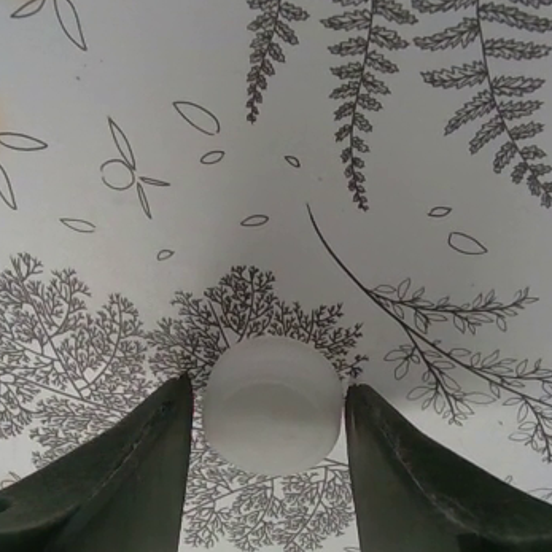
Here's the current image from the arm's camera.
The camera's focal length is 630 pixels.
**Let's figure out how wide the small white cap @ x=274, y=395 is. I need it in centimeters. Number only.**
3.0

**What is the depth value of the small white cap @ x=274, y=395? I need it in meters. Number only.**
0.135

